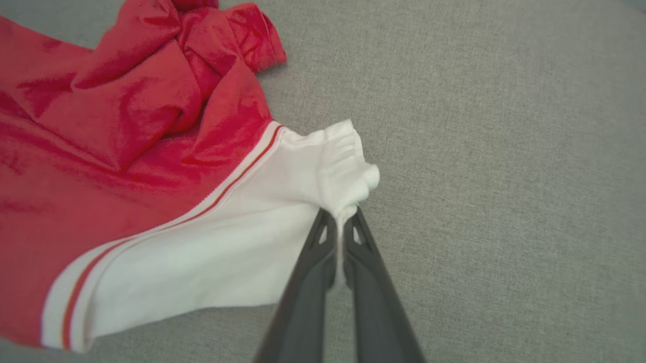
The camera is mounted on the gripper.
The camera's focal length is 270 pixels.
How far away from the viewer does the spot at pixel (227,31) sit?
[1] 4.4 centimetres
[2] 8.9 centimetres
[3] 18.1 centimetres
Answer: [3]
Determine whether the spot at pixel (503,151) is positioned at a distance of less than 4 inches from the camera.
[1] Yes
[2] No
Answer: [2]
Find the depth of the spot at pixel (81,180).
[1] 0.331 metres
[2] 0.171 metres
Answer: [2]
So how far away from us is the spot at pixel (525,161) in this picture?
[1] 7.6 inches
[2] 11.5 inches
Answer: [1]
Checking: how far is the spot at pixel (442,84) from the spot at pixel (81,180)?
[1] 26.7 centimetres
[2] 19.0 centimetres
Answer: [1]
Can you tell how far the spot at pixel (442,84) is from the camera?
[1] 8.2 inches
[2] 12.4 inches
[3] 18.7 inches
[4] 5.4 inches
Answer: [1]
